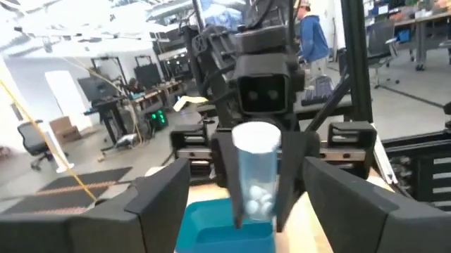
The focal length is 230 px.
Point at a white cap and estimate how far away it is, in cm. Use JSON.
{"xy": [256, 134], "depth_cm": 13.4}
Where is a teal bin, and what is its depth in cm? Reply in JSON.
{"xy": [208, 235], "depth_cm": 48.5}
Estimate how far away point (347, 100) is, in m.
0.924
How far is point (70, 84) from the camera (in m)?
4.992
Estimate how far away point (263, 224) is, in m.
0.461
